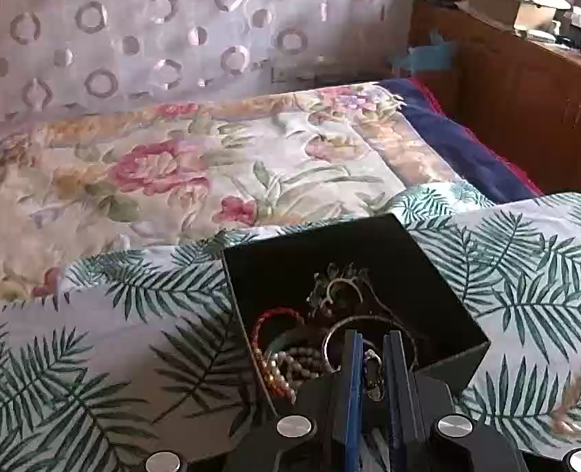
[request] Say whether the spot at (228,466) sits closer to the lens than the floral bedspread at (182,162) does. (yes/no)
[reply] Yes.
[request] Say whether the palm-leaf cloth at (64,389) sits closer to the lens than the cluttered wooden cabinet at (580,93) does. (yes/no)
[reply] Yes.
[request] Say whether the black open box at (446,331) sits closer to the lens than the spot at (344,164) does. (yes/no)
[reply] Yes.
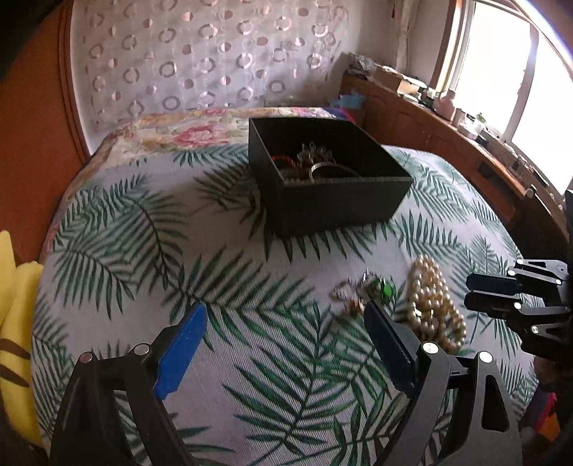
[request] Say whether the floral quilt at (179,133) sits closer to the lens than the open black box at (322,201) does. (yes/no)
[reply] No.
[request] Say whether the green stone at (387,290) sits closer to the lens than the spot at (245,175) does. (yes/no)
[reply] Yes.
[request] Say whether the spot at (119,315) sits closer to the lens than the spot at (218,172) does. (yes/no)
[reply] Yes.
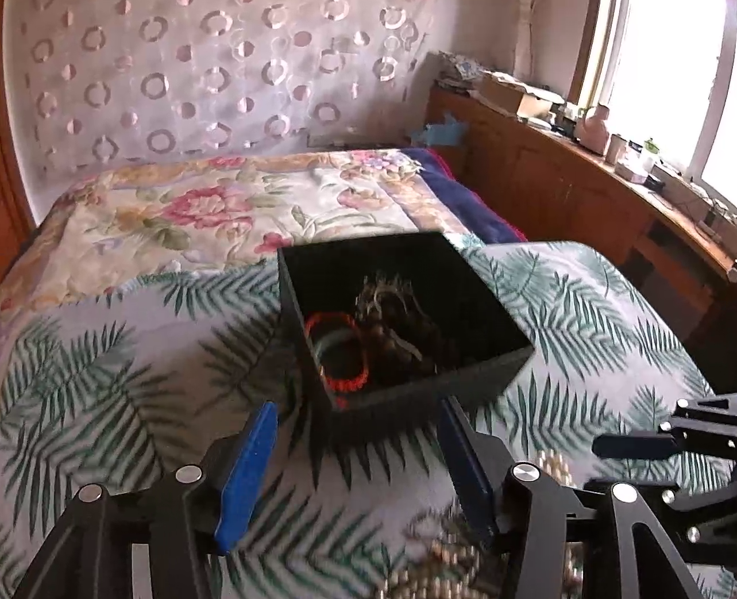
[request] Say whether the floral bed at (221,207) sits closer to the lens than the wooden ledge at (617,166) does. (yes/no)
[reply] Yes.
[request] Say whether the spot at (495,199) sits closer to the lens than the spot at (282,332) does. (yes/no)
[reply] No.
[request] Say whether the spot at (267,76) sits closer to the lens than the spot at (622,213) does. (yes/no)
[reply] No.
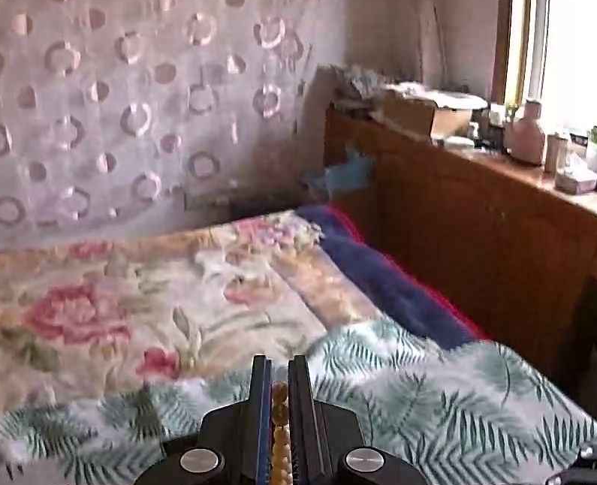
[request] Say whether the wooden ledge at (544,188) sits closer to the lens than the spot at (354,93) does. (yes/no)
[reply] Yes.
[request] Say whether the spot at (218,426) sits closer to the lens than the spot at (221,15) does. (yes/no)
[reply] Yes.
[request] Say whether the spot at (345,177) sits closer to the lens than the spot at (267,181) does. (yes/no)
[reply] Yes.
